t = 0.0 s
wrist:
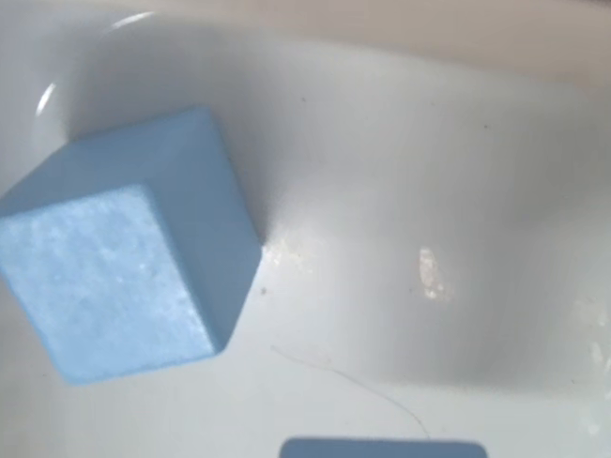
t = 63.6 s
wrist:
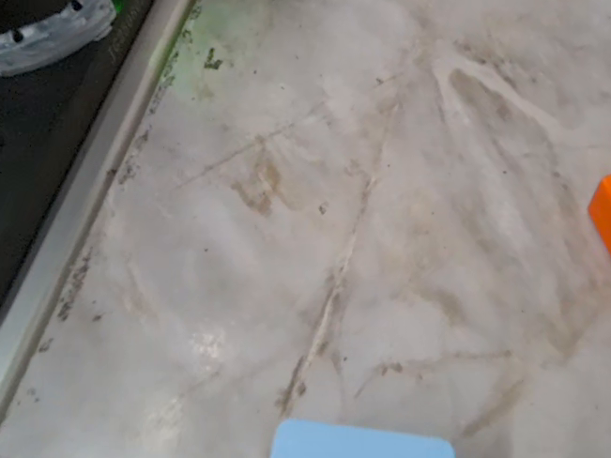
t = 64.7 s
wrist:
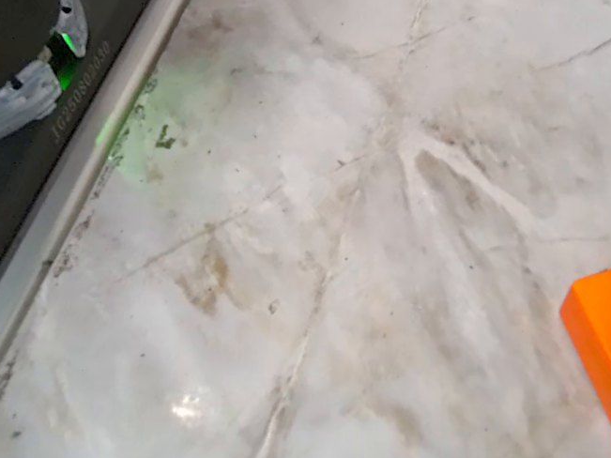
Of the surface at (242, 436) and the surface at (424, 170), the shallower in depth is the surface at (242, 436).
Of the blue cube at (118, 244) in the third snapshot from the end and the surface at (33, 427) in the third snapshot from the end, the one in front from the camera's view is the blue cube at (118, 244) in the third snapshot from the end.
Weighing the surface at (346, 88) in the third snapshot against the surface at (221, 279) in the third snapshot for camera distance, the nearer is the surface at (221, 279) in the third snapshot.
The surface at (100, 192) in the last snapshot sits 0.173 m from the camera.
